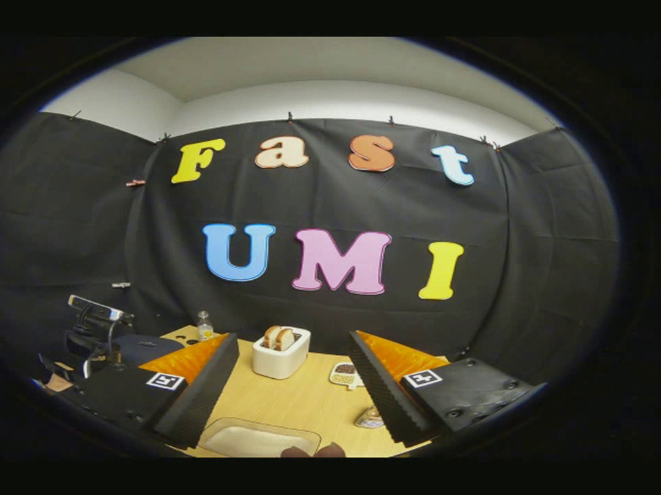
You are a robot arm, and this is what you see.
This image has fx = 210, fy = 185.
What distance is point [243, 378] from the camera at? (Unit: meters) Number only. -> 0.510
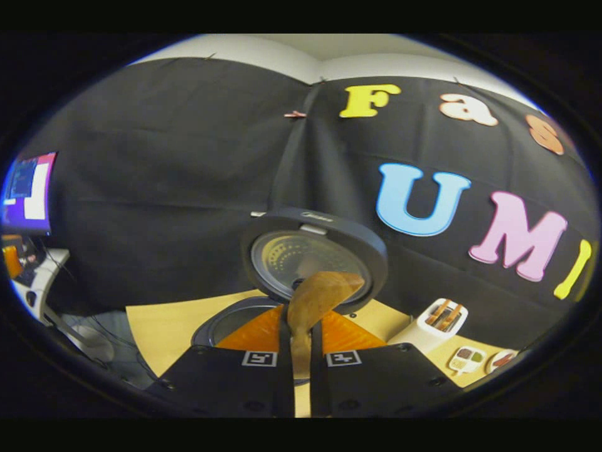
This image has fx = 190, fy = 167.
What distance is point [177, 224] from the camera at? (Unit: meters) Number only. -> 0.708
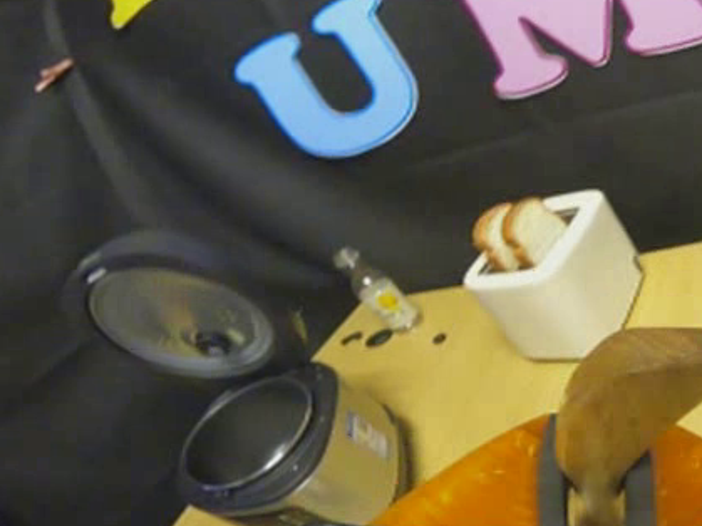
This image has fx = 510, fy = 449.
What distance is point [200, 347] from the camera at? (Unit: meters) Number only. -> 0.578
